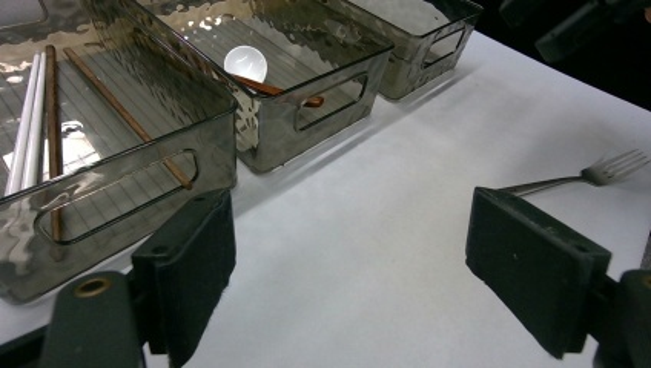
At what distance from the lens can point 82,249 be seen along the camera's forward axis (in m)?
0.185

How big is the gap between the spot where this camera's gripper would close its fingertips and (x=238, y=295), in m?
0.128

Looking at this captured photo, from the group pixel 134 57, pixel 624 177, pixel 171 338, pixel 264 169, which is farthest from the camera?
pixel 624 177

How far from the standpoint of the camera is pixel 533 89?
0.447 meters

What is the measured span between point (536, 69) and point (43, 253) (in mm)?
594

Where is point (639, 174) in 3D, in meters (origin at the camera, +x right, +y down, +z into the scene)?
(0.342, -0.011, 0.360)

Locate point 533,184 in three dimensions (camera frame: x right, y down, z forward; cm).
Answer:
(19.8, 0.0, 31.6)

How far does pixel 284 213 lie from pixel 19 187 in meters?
0.181

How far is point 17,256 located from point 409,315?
0.713 feet

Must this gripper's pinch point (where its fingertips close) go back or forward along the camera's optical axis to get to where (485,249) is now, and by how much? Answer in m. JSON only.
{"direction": "back", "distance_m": 0.026}

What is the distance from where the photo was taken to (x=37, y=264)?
0.172 meters

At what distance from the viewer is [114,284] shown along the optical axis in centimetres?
6.3

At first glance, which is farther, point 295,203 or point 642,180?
point 642,180

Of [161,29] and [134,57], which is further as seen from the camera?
[134,57]

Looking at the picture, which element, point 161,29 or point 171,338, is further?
point 161,29

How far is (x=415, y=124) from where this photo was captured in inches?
13.84

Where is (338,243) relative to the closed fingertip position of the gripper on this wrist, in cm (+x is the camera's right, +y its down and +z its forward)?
(0.0, 3.5, 12.9)

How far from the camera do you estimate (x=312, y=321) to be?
0.669ft

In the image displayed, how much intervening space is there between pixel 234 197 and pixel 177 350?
0.192 metres

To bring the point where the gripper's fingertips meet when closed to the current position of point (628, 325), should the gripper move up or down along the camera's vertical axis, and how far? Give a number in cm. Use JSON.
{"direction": "down", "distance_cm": 1.6}

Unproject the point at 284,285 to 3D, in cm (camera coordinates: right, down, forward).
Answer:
(-2.6, 6.6, 21.5)

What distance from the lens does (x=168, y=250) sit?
0.066m

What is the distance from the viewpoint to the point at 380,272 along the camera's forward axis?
0.765 ft

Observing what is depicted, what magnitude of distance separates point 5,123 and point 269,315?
26.3cm

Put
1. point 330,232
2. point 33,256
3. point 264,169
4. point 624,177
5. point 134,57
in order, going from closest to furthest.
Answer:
1. point 33,256
2. point 330,232
3. point 264,169
4. point 134,57
5. point 624,177

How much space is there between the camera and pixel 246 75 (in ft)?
1.098

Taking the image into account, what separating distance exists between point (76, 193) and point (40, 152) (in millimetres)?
131
